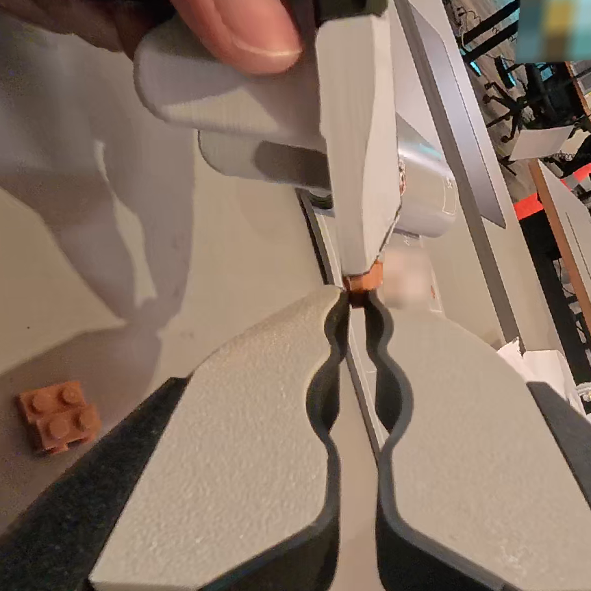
Query: Tell me the distance from the viewpoint to the spot at pixel x=461, y=493. Use centimetres. Return JSON.
Result: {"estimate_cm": 7.2}
Query: Estimate the camera's range to the spot at pixel x=53, y=555. Use centimetres. Return JSON.
Result: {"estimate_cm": 6.8}
Query: Give me the depth of the spot at pixel x=446, y=413. Use centimetres. Return JSON.
Result: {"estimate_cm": 8.5}
Query: How far into the scene is the spot at pixel x=139, y=417, counting from the camera? Use centimetres. Return JSON.
Result: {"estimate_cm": 8.9}
Query: How much deeper does the spot at pixel x=57, y=350 sit in the image than the spot at pixel x=272, y=46? Use centimetres. Return JSON.
Result: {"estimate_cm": 4.3}
Query: How far away does the spot at pixel x=583, y=492 sit from the point where this was shot? Use centimetres. Return JSON.
Result: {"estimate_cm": 7.0}
